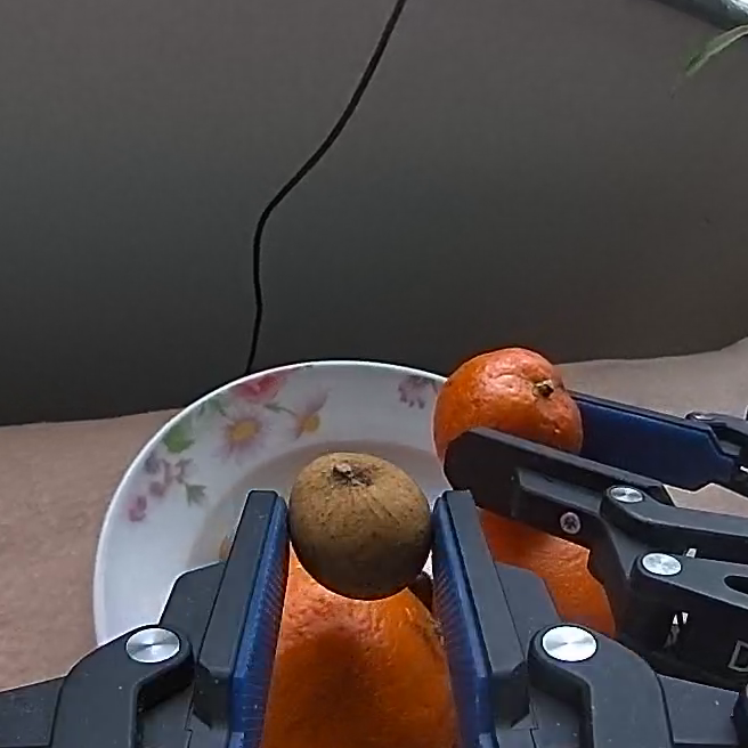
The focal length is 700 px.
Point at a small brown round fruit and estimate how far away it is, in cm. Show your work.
Pixel: (360, 523)
Edge pixels: (359, 453), (359, 600)
Apparent size = 600 - 453 = 147 px
Real size ≈ 2.5 cm
Distance = focal length * real size / apparent size = 700 * 2.5 / 147 = 11.9 cm
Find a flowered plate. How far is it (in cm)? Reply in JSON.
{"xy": [193, 476], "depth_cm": 20.2}
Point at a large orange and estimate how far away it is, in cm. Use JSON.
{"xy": [352, 715], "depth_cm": 11.9}
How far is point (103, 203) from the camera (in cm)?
32.9
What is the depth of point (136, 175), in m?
0.326
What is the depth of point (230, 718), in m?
0.071
